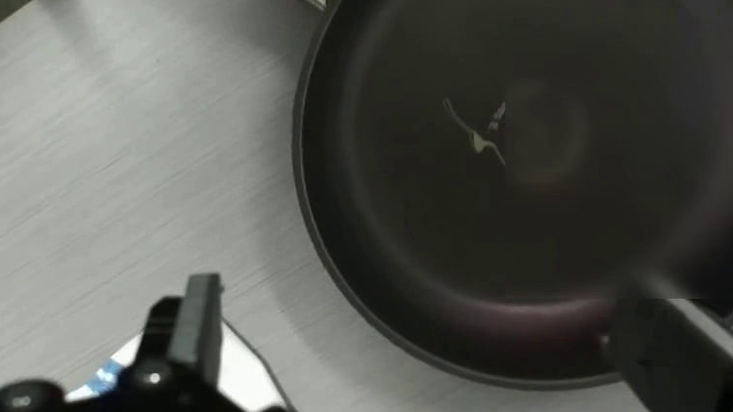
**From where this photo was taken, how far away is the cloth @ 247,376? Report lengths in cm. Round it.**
49cm

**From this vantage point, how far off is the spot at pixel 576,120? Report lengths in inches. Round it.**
19in

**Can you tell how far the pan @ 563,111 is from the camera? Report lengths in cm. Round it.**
47cm

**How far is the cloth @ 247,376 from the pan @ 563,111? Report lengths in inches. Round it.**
11in

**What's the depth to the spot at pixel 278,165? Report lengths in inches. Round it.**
18in

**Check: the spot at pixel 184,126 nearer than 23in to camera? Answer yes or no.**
yes

